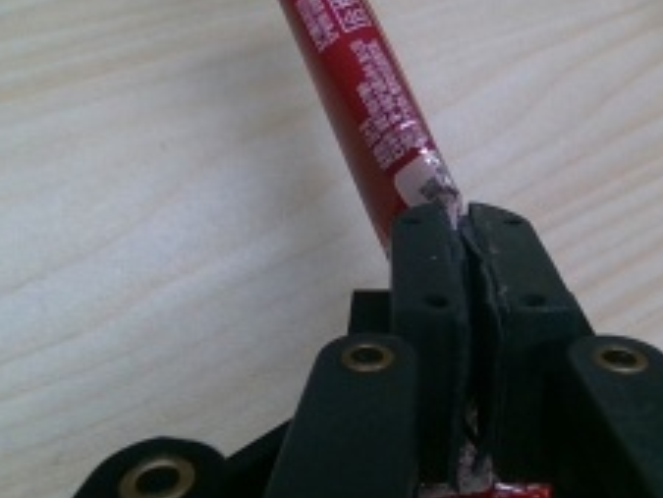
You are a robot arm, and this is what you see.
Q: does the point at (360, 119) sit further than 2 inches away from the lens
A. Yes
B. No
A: A.
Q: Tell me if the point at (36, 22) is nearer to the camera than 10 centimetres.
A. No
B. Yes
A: A.
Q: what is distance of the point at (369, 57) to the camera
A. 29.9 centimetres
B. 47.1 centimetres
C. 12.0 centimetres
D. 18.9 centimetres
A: C.
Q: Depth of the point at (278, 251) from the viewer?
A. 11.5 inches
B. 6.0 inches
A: B.
